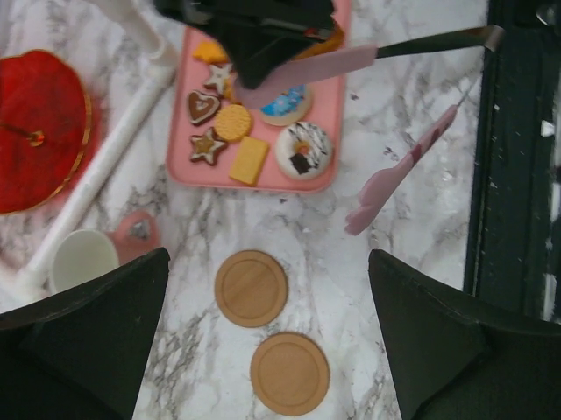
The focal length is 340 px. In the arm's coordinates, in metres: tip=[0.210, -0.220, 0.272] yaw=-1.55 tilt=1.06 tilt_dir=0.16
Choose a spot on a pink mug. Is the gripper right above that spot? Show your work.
Pink mug: pixel (90, 253)
Where the gripper would land: (328, 268)
Error right in the image ≈ -0.261 m
Error up in the image ≈ 0.015 m
Image right, in the arm's axes = (cos(yaw), sin(yaw)) = (cos(-1.55), sin(-1.55)) = (0.021, -1.000)
Image up, in the arm's axes = (-sin(yaw), cos(yaw)) = (1.000, 0.021)
Move = error right · image right + error up · image up = -0.261 · (0.021, -1.000) + 0.015 · (1.000, 0.021) = (0.010, 0.261) m
Target = tip + move = (0.210, -0.220) + (0.010, 0.261) = (0.220, 0.041) m
Distance to move = √(0.010² + 0.261²) = 0.261 m
Lined up (within 0.02 m)? 0.261 ≥ 0.02, so no
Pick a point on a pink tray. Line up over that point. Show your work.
Pink tray: pixel (326, 113)
Where the gripper would land: (328, 268)
Error right in the image ≈ 0.002 m
Error up in the image ≈ 0.186 m
Image right, in the arm's axes = (cos(yaw), sin(yaw)) = (cos(-1.55), sin(-1.55)) = (0.021, -1.000)
Image up, in the arm's axes = (-sin(yaw), cos(yaw)) = (1.000, 0.021)
Move = error right · image right + error up · image up = 0.002 · (0.021, -1.000) + 0.186 · (1.000, 0.021) = (0.186, 0.002) m
Target = tip + move = (0.210, -0.220) + (0.186, 0.002) = (0.396, -0.218) m
Distance to move = √(0.186² + 0.002²) = 0.186 m
Already lined up (within 0.02 m)? 0.186 ≥ 0.02, so no
